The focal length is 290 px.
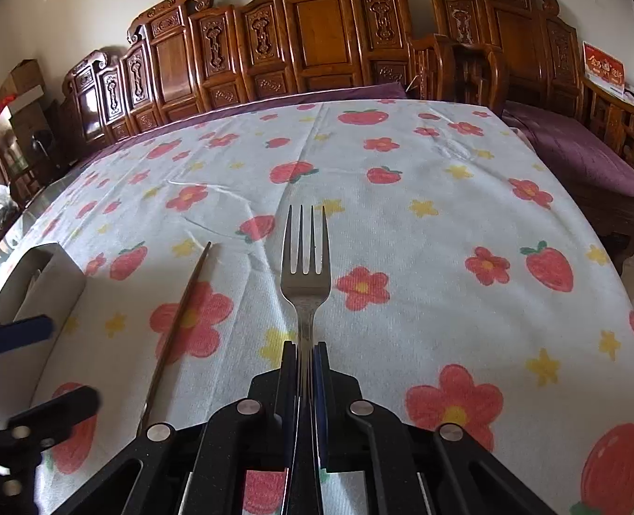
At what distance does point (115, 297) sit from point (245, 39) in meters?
1.220

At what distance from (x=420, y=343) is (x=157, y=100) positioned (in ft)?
5.130

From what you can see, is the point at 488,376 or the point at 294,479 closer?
the point at 294,479

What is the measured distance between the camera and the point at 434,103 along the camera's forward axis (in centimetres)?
45.6

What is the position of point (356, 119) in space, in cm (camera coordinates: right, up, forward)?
(6.3, 21.9, 41.5)

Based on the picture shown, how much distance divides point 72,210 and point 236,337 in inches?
20.20

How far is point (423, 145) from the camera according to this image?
0.325m

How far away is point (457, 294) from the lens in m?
0.172

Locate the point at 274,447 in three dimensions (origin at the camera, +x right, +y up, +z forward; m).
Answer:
(-0.011, -0.050, 0.064)

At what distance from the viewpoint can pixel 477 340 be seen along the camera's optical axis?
0.485 feet

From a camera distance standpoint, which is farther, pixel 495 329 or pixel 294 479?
pixel 495 329

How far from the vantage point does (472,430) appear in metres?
0.113

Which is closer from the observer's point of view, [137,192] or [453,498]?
[453,498]

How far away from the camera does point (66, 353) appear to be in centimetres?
17.8

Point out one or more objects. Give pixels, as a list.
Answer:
- fork (304, 339)

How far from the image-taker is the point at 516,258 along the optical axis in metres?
0.185

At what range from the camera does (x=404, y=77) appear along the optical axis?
93.6cm

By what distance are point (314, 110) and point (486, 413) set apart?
509 mm
